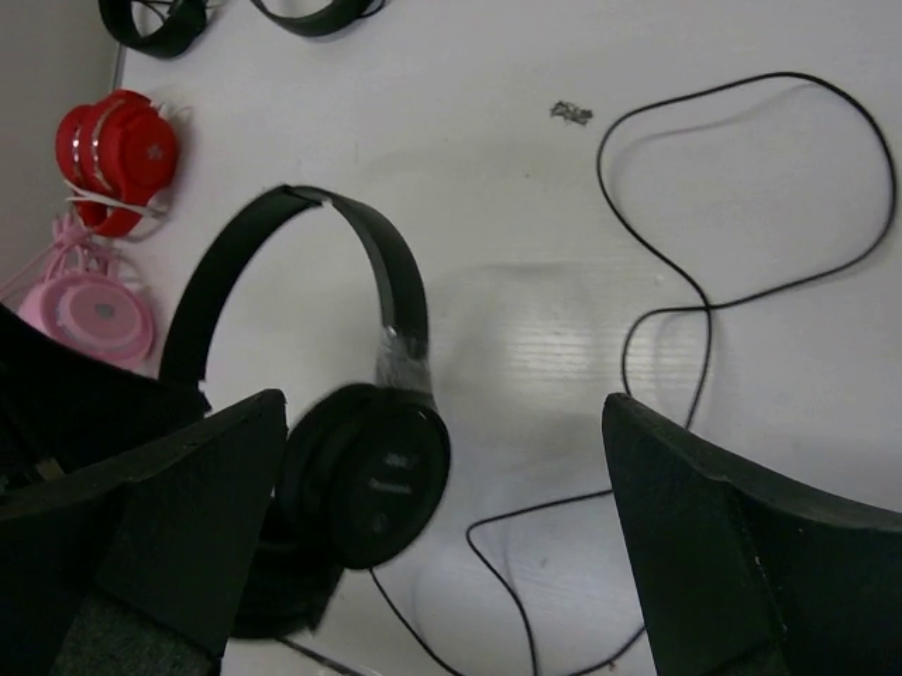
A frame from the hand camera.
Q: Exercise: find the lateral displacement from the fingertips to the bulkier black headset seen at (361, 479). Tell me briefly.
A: About 3.1 cm left, I think.
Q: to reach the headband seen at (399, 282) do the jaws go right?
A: nope
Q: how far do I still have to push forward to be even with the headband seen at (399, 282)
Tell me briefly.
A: Estimated 7.5 cm.
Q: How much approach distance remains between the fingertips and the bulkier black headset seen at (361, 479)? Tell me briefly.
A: 0.7 cm from the fingertips.
